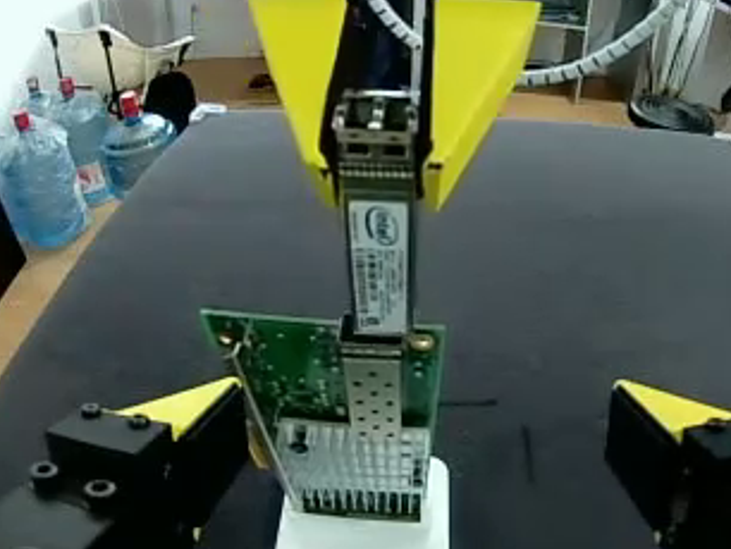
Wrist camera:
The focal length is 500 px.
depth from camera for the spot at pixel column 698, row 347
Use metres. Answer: approximately 0.288 metres
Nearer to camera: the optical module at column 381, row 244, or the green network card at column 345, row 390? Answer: the optical module
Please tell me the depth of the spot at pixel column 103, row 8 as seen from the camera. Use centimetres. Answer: approximately 218.2 centimetres
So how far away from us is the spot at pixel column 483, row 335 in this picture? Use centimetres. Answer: approximately 31.6 centimetres
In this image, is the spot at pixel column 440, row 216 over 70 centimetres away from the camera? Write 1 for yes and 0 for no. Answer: 0
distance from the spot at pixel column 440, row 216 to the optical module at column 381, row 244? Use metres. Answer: approximately 0.310 metres
